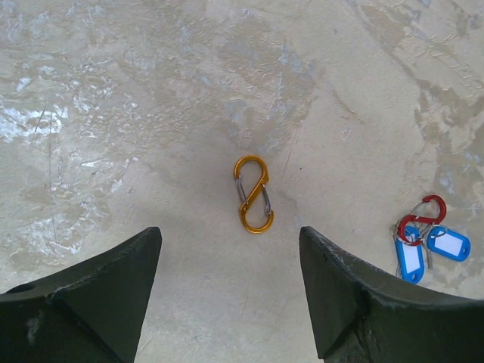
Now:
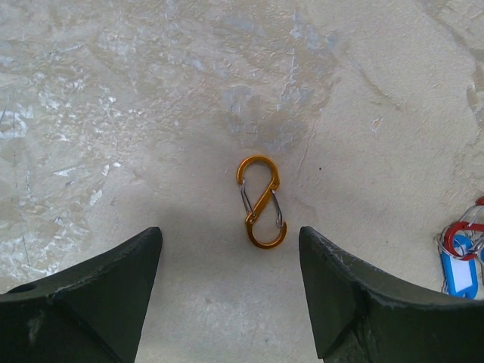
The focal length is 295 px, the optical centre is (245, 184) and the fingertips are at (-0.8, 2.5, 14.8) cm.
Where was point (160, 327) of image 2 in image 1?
[166, 299]
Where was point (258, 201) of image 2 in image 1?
[251, 193]
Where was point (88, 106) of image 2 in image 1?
[114, 109]
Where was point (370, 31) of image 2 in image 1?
[340, 61]
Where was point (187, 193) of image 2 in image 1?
[192, 184]
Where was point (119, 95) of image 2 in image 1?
[140, 102]
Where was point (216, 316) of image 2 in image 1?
[213, 290]
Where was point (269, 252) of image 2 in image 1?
[258, 236]
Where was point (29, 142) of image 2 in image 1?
[63, 137]
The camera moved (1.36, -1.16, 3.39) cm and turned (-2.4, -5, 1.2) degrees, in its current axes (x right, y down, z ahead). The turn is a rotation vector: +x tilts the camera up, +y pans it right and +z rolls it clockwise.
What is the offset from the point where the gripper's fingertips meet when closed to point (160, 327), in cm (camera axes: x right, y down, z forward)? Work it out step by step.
Match in image 1: (166, 299)
Lens distortion: small
Corrected for the turn = (166, 299) rotated by (2.4, 5, -1.2) degrees = (196, 284)
Disparity in y = 284 - 327 = -43 px
Pixels from centre = 284 - 184 = 100 px
Depth = (focal length * move down - pixels from centre * move ahead) / disparity = (295 * (-1.16) - 100 * 3.39) / (-43) = (-342.2 - 339) / (-43) = -681.2 / (-43) = 15.8 cm
Right of the camera = (x - centre x) * depth / focal length = (160 - 245) * 15.8 / 295 = -4.6 cm
Down from the camera = (y - centre y) * depth / focal length = (327 - 184) * 15.8 / 295 = 7.7 cm
Offset = (right, down, depth) - fingertips = (-4.6, 7.7, 15.8) - (-0.8, 2.5, 14.8) = (-3.8, 5.2, 1.0) cm
If I closed now, would that point be between the fingertips? no
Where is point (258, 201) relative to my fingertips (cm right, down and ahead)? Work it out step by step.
Match in image 1: (251, 193)
Lens distortion: small
Corrected for the turn = (251, 193) rotated by (2.4, 5, -1.2) degrees = (277, 180)
Disparity in y = 180 - 201 = -21 px
Pixels from centre = 180 - 184 = -4 px
Depth = (focal length * move down - pixels from centre * move ahead) / disparity = (295 * (-1.16) - (-4) * 3.39) / (-21) = (-342.2 - (-13.56)) / (-21) = -328.64 / (-21) = 15.6 cm
Right of the camera = (x - centre x) * depth / focal length = (258 - 245) * 15.6 / 295 = 0.7 cm
Down from the camera = (y - centre y) * depth / focal length = (201 - 184) * 15.6 / 295 = 0.9 cm
Offset = (right, down, depth) - fingertips = (0.7, 0.9, 15.6) - (-0.8, 2.5, 14.8) = (1.5, -1.6, 0.8) cm
If I closed now, would that point be between the fingertips? no
